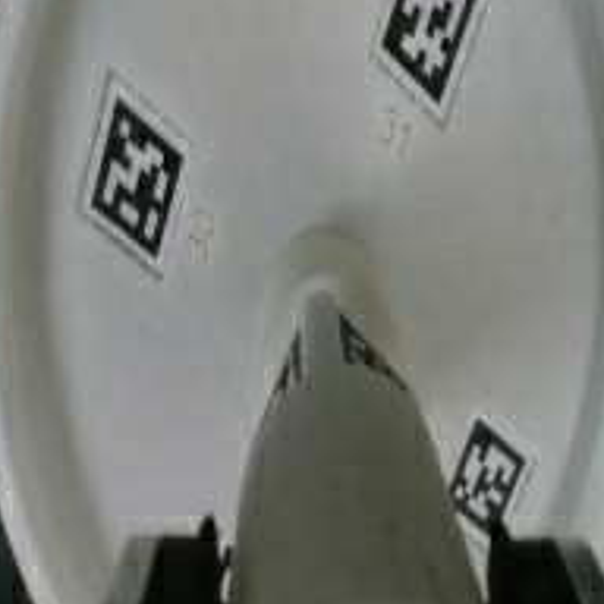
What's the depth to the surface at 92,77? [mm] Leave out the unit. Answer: 143
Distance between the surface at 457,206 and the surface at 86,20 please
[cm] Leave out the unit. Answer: 11.2
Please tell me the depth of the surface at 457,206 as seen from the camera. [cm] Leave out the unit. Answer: 15.5
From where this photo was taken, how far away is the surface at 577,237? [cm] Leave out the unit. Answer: 15.9
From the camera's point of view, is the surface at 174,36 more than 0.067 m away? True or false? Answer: True.
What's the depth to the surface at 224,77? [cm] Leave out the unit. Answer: 14.5
